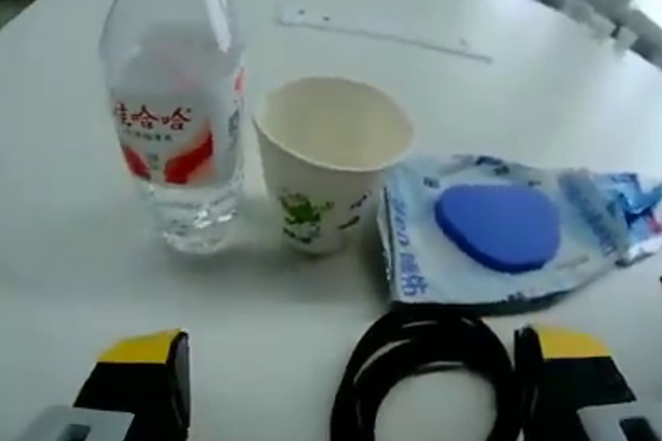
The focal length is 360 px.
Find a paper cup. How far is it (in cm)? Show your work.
Position in the image: (332, 133)
Edges: (281, 208), (362, 83)
Size in the image = √((362 − 281)² + (208 − 83)²) = 149 px
Physical size ≈ 7.8 cm
Distance from the camera = focal length × physical size ÷ size in the image = 360 × 7.8 ÷ 149 = 18.8 cm
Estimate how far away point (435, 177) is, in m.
0.256
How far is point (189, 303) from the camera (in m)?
0.169
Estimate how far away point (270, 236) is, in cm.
20.8
